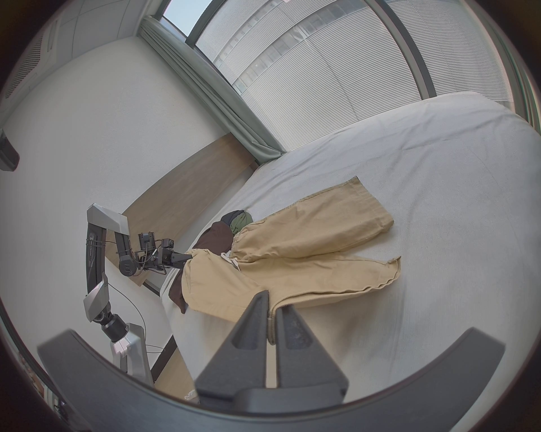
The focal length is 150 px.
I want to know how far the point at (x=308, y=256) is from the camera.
29.6 centimeters.
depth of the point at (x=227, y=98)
About 104.1 centimeters.
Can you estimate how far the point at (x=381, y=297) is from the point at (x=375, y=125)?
It's about 86.3 centimeters.
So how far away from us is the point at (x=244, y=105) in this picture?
107.2 centimeters.
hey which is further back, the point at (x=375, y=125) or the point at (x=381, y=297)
The farther one is the point at (x=375, y=125).
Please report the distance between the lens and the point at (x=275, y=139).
Around 126.3 centimeters.
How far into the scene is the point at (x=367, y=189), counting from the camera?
I'd say 33.4 centimeters.
